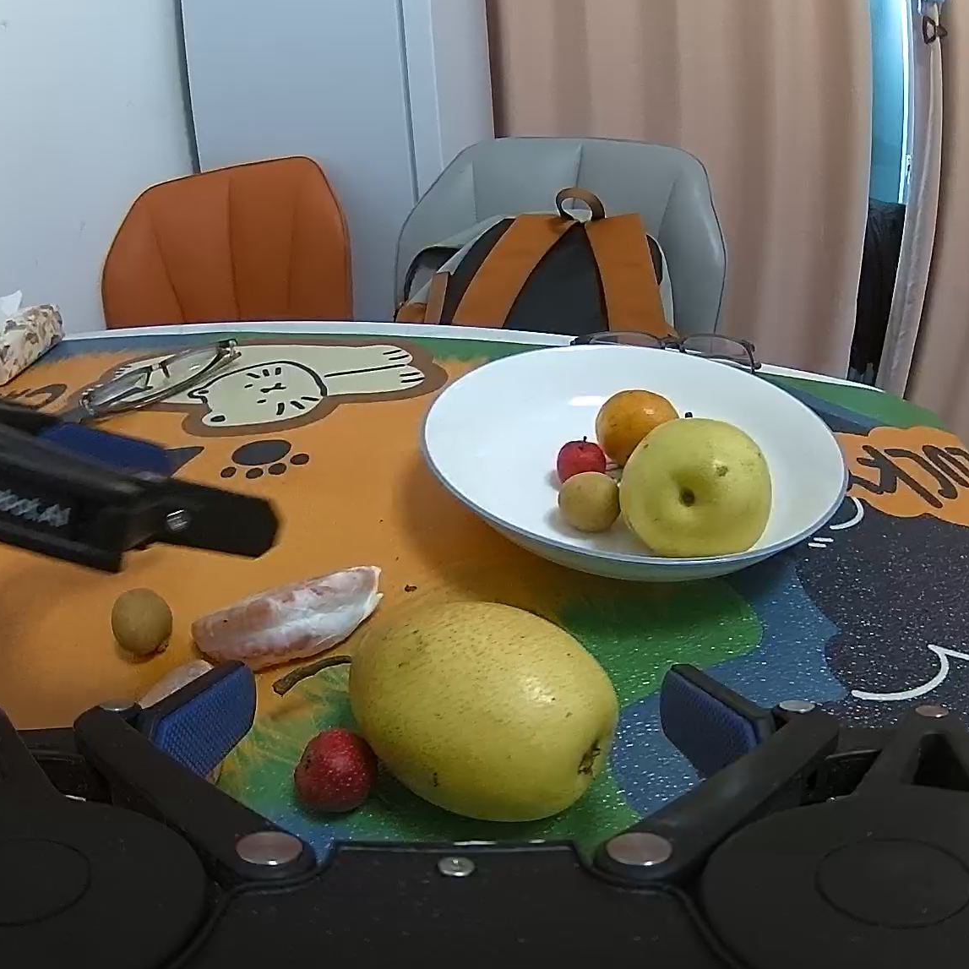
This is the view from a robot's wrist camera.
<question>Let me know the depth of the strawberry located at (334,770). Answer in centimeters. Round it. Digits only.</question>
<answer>17</answer>
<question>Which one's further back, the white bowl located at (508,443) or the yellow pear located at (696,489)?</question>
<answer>white bowl</answer>
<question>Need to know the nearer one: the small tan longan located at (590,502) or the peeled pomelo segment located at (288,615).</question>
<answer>peeled pomelo segment</answer>
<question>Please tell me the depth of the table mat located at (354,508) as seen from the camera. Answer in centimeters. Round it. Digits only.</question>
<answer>31</answer>
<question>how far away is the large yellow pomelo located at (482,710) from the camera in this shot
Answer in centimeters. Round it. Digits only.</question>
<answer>14</answer>
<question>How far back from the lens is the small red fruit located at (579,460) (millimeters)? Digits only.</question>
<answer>290</answer>
